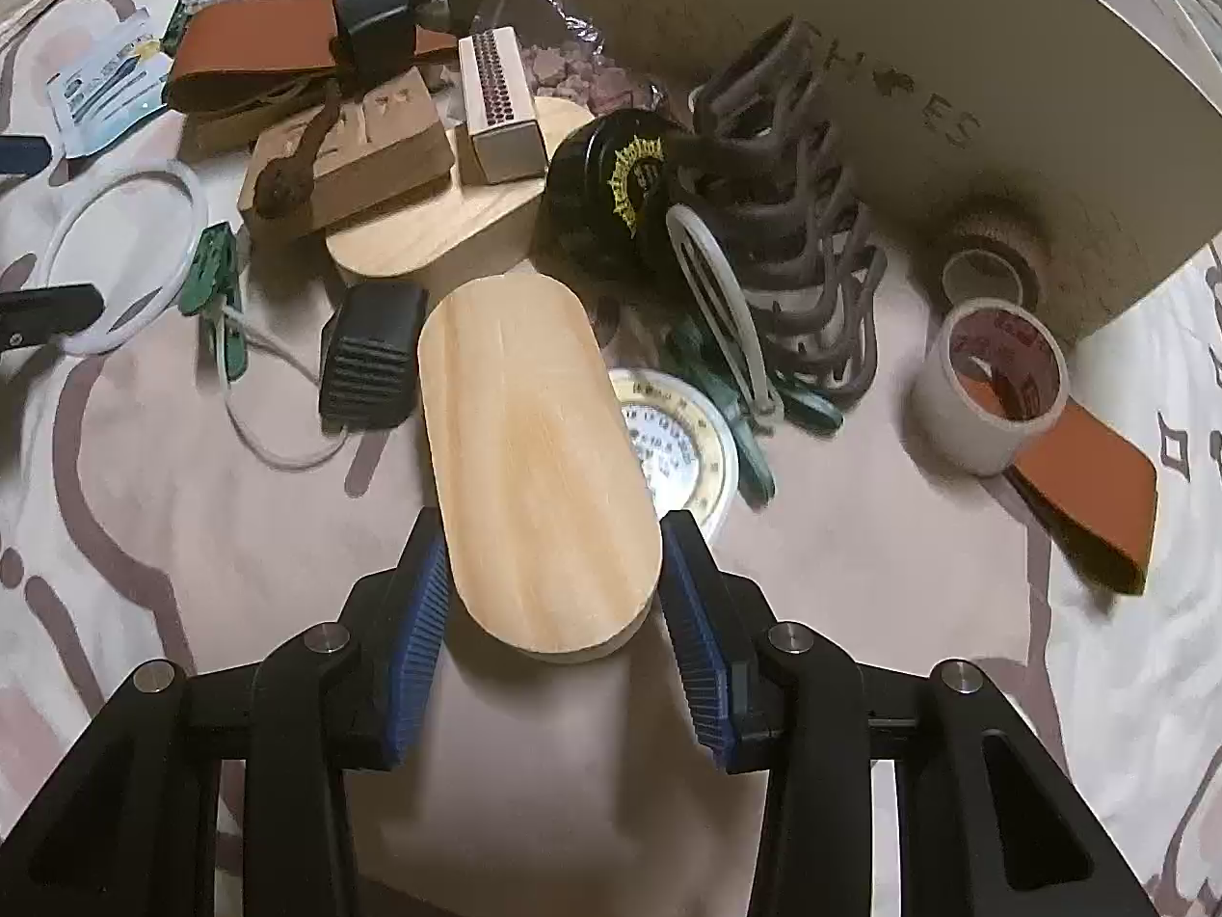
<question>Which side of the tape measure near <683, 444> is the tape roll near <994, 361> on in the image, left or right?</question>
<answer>right</answer>
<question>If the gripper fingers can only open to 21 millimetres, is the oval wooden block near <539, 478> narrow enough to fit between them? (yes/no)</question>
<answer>no</answer>
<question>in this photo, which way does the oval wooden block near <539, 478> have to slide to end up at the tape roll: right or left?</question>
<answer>right</answer>
